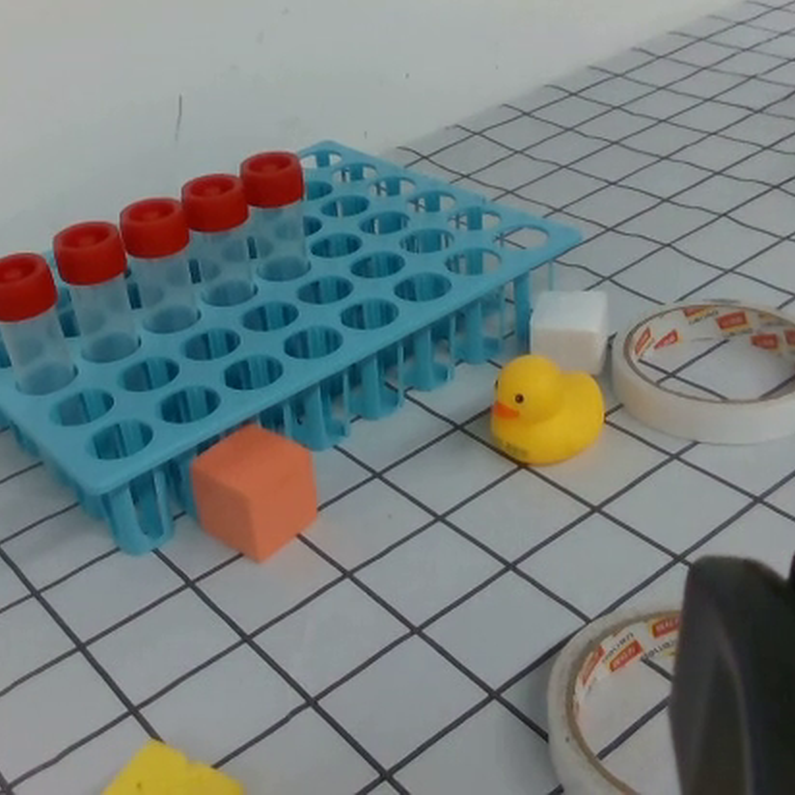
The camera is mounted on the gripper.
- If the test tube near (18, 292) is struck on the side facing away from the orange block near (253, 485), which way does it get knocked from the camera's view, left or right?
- Right
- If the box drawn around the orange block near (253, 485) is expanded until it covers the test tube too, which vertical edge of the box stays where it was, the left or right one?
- Right
